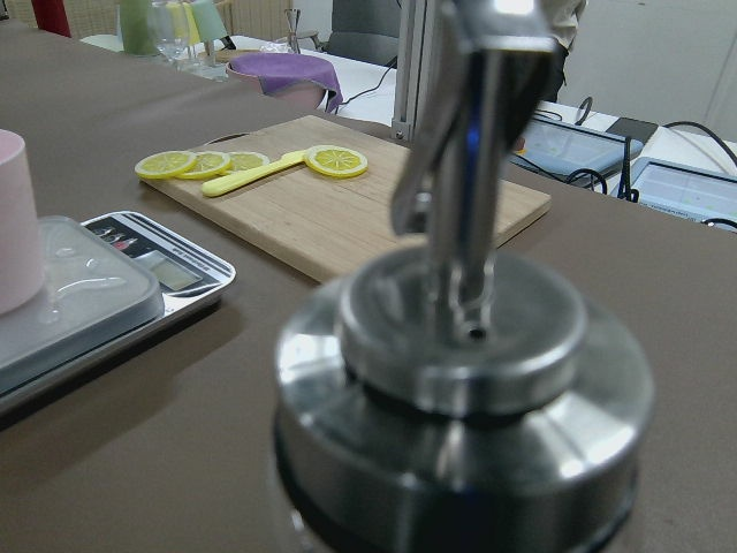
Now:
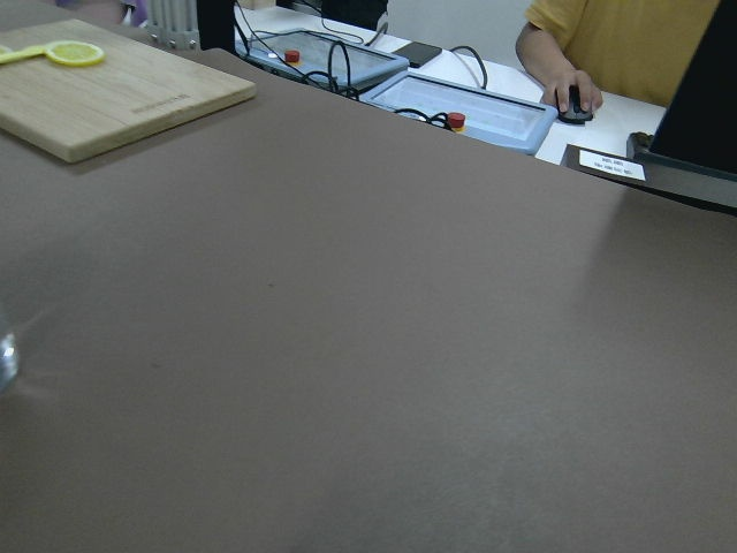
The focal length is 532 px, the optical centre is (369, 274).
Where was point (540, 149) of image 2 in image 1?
out of view
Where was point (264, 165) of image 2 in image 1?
[627, 323]
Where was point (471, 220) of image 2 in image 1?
out of view
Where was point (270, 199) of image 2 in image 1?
[676, 389]
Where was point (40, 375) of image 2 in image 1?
out of view
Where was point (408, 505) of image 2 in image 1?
out of view
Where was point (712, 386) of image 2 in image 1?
out of view
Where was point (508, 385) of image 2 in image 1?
out of view
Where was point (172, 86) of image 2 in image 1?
hidden
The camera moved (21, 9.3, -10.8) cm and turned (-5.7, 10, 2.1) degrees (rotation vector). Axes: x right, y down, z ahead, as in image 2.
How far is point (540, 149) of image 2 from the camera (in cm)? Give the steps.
Same point in image 1: out of view, so can't triangulate
Depth by eye ≈ 82.8 cm
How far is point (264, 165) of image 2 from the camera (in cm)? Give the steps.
Same point in image 1: (627, 323)
Lens distortion: small
Without the rotation = (627, 323) rotated by (5.7, -10, -2.1) degrees = (520, 261)
Disparity in x = 520 - 264 = 256 px
Pixels from centre = 520 - 369 = 151 px
Depth = (focal length × move right - pixels from centre × move ahead) / disparity = (532 × 21 - 151 × (-10.8)) / 256 = (11172 - (-1630.8)) / 256 = 12802.8 / 256 = 50.0 cm
